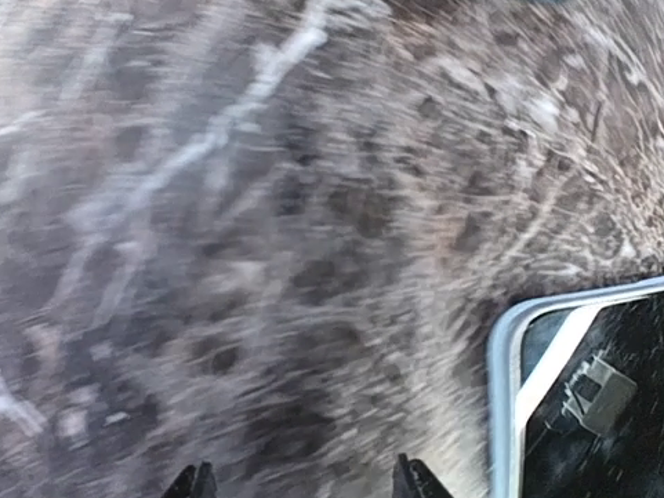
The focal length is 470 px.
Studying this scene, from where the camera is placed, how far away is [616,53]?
136 mm

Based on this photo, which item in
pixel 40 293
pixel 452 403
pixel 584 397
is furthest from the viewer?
pixel 40 293

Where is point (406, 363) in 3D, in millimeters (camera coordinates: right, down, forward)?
(23, 34, 139)

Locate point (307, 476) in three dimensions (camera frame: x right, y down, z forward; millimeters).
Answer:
(-7, 73, 140)

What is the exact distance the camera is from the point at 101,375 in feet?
0.506

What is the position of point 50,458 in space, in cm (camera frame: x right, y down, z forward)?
(-11.2, 8.7, 15.5)

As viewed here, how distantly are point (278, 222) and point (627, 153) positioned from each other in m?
0.118

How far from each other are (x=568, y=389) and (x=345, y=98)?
0.111 meters

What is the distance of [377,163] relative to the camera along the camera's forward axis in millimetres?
146

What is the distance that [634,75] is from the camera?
0.135 metres

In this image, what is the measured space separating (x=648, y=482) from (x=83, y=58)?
0.841ft

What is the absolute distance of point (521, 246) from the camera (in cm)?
13.7

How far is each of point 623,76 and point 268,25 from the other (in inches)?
5.04

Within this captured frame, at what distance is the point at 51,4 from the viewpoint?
17.9 centimetres

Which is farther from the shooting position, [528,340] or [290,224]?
[290,224]

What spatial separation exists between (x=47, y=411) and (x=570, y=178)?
208 millimetres

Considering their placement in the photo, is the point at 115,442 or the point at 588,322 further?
the point at 115,442

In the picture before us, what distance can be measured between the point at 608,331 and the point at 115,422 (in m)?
0.162

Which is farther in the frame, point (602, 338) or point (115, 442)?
point (115, 442)

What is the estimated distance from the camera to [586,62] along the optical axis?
13.8cm

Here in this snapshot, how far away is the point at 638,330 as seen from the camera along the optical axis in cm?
10.9

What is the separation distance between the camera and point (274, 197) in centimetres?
15.0

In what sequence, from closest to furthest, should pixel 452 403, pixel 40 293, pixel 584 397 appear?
pixel 584 397 < pixel 452 403 < pixel 40 293
